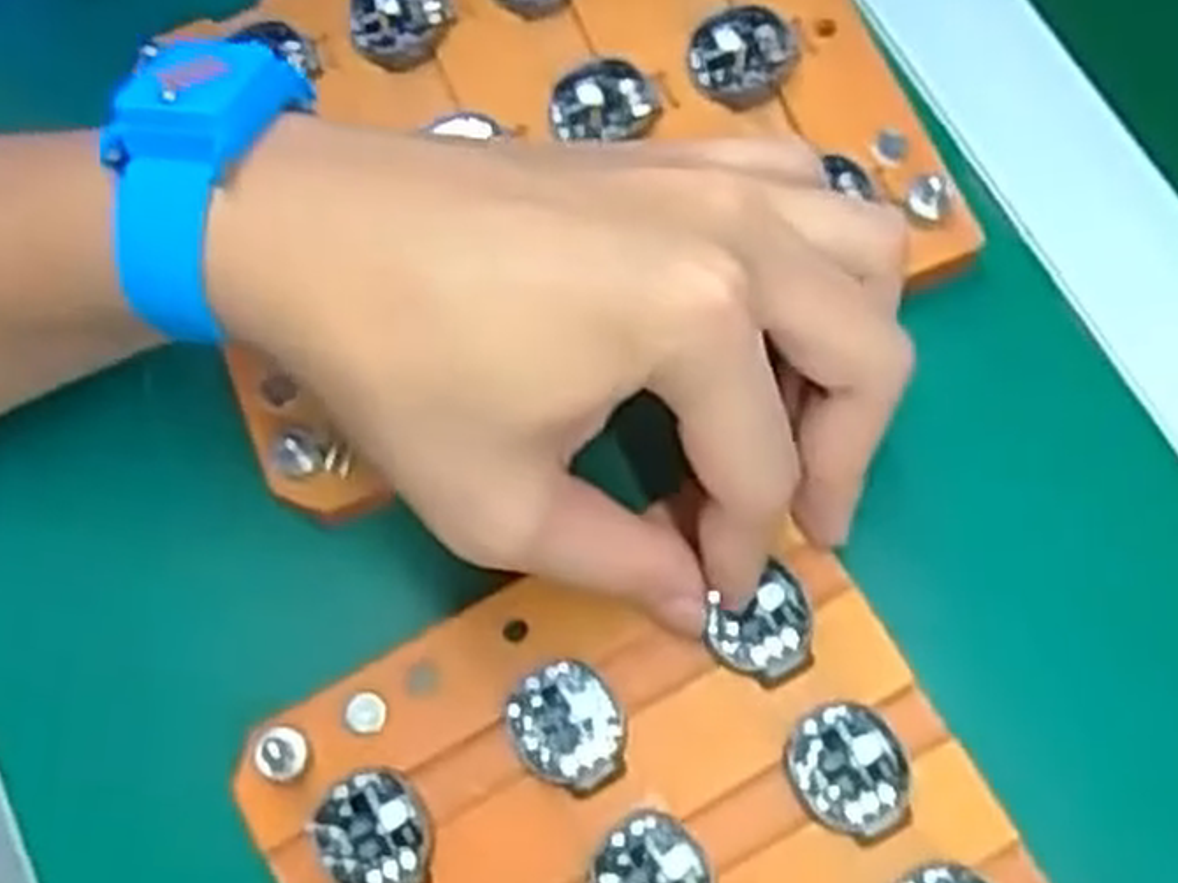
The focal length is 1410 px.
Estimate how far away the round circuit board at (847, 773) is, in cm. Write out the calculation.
Edges: (856, 704), (856, 842)
Real span ≈ 3.1 cm
Span in the image = 842 - 704 = 138 px
Depth = focal length * real span / span in the image = 1410 * 3.1 / 138 = 31.7 cm
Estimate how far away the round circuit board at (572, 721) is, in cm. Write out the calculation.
Edges: (571, 660), (571, 795)
Real span ≈ 3.1 cm
Span in the image = 795 - 660 = 135 px
Depth = focal length * real span / span in the image = 1410 * 3.1 / 135 = 32.4 cm
